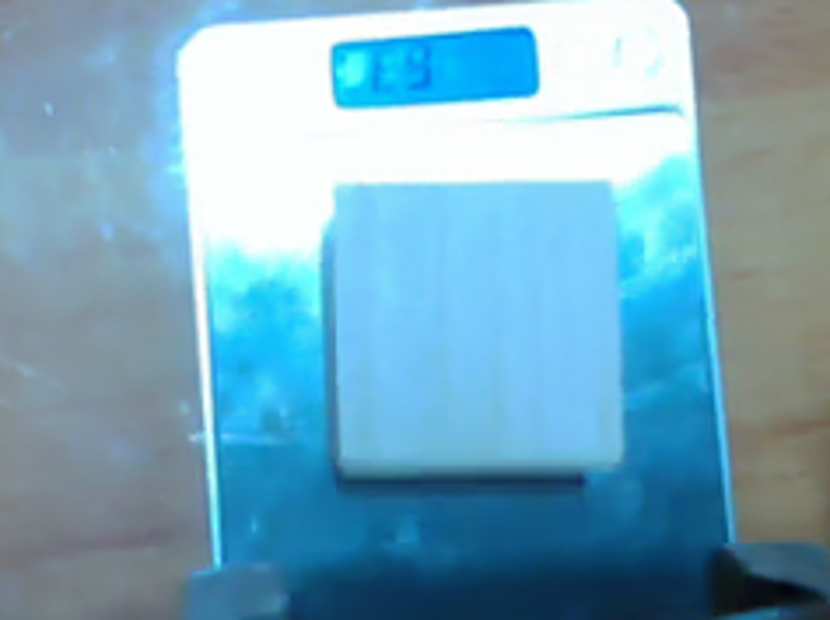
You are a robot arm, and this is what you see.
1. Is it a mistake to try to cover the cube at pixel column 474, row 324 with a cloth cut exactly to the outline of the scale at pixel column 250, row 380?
No.
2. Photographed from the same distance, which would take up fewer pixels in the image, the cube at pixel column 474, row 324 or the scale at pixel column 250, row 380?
The cube.
